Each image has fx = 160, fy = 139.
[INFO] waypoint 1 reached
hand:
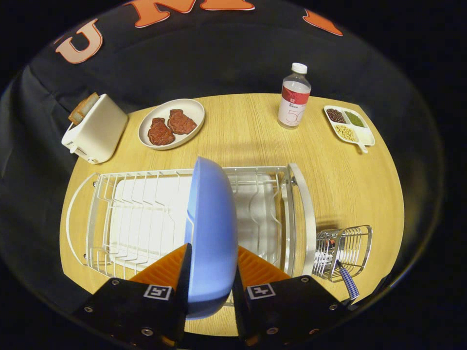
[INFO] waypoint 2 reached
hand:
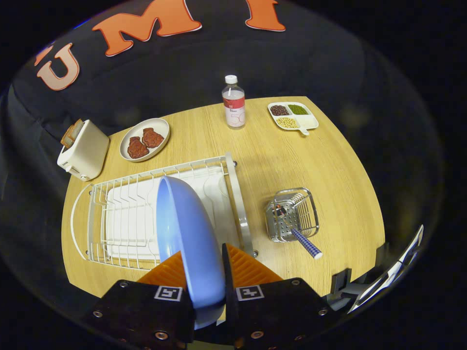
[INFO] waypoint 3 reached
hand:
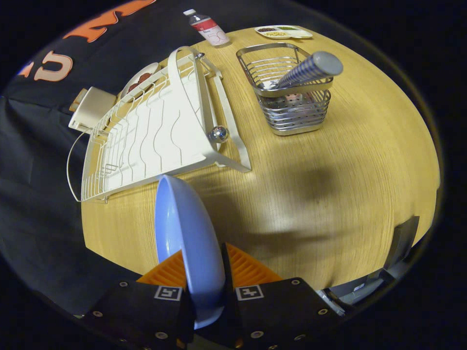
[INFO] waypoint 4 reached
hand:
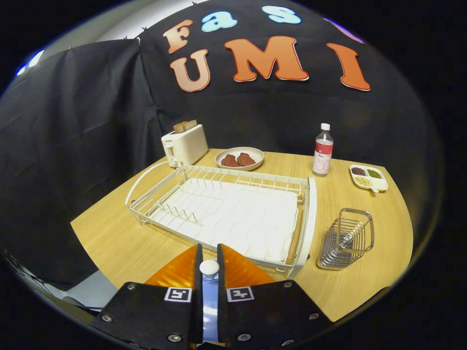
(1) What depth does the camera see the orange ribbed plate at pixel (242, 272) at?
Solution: 3.6 inches
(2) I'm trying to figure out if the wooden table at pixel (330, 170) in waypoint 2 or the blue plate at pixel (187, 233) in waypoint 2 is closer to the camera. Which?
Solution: the blue plate
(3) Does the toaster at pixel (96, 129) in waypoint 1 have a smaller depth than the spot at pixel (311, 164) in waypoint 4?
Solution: yes
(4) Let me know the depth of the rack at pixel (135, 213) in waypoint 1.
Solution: 11.2 inches
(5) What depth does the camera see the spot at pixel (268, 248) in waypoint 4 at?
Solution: 10.6 inches
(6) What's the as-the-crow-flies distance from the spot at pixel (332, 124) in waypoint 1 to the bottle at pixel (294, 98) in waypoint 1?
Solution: 6.2 inches
